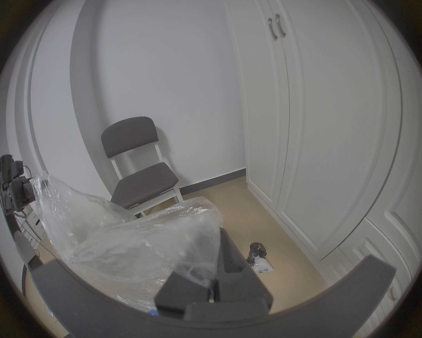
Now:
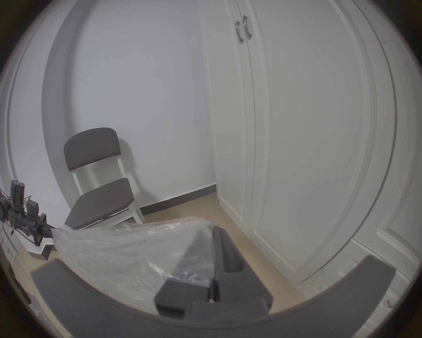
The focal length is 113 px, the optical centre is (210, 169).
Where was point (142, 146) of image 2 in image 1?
[177, 133]
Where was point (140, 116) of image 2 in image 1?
[174, 105]
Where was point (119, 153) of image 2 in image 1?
[157, 140]
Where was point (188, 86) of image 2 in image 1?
[218, 74]
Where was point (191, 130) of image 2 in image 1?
[222, 117]
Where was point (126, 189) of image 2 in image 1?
[167, 172]
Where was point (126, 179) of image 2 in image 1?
[163, 163]
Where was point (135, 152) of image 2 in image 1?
[171, 139]
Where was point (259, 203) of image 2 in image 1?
[289, 185]
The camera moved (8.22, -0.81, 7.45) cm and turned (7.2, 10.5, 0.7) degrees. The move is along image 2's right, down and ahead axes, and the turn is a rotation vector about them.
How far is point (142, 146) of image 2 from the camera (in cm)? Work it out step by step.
Match in image 1: (177, 133)
Lens distortion: too large to triangulate
Estimated depth ≈ 75.9 cm
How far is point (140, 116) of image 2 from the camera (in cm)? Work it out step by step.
Match in image 1: (174, 105)
Lens distortion: too large to triangulate
Estimated depth ≈ 68.4 cm
